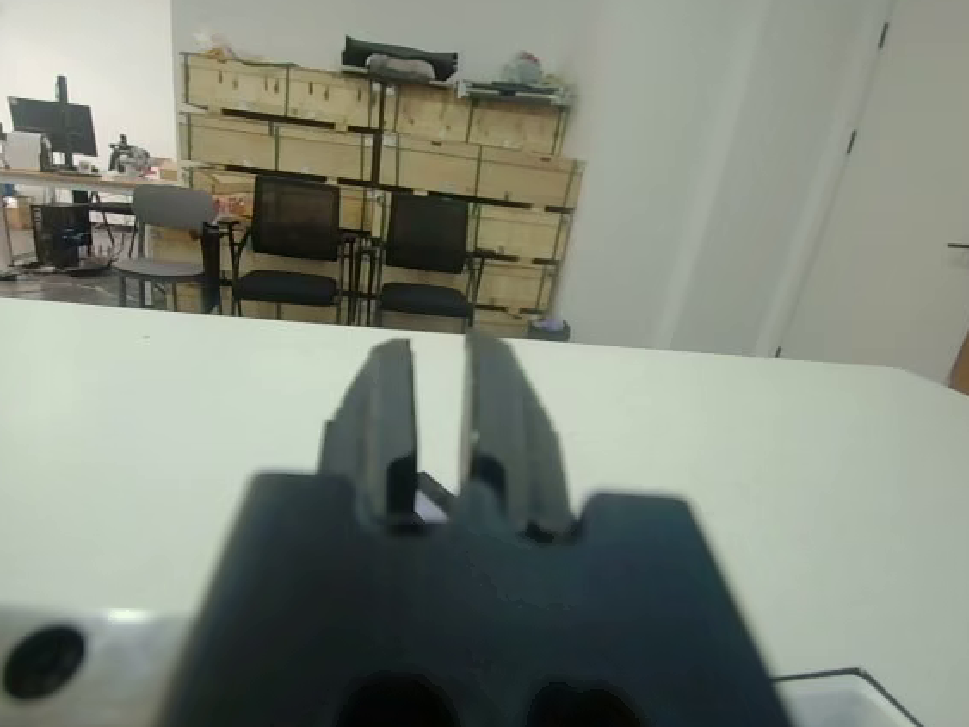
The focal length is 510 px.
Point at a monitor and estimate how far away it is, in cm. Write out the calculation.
Pixel: (31, 116)
Edge pixels: (51, 145), (56, 102)
Apparent size = √((56 − 51)² + (145 − 102)²) = 43 px
Physical size ≈ 24.6 cm
Distance from the camera = focal length × physical size ÷ apparent size = 510 × 24.6 ÷ 43 = 291.8 cm
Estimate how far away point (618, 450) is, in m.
0.41
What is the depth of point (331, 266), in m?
2.60
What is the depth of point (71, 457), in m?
0.32
